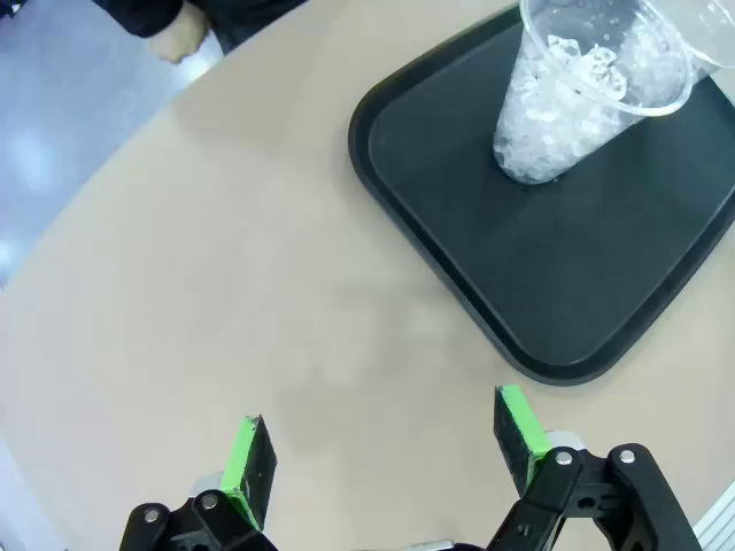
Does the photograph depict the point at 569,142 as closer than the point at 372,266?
Yes

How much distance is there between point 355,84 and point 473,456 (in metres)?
0.296

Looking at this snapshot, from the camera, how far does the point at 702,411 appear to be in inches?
10.06

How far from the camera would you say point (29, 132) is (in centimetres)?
136.2

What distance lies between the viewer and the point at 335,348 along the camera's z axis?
11.26 inches

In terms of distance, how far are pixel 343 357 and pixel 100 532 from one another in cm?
30.1

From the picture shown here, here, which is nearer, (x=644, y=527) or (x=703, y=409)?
(x=644, y=527)

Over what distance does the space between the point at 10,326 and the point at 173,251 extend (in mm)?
230

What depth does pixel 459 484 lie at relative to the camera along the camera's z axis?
10.53 inches

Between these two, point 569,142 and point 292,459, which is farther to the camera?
point 292,459

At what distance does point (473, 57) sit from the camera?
0.301 m

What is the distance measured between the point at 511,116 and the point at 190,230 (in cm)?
24.7

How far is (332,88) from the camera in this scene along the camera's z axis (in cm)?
30.9

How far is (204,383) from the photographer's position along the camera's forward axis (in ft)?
0.957

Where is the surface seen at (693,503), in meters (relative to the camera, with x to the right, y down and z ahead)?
(0.286, 0.194, 0.245)

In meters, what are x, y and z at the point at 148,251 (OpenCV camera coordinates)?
(-0.180, -0.025, 0.308)

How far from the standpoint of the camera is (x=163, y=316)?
301 mm

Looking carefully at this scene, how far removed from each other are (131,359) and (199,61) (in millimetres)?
1391

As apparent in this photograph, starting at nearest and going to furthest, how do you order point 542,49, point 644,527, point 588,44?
1. point 644,527
2. point 542,49
3. point 588,44

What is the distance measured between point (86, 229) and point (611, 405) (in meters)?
0.463

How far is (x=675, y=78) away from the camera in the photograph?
142 mm

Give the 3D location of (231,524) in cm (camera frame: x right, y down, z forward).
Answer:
(-3.2, 5.7, 8.4)

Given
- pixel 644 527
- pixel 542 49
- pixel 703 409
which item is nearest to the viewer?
pixel 644 527
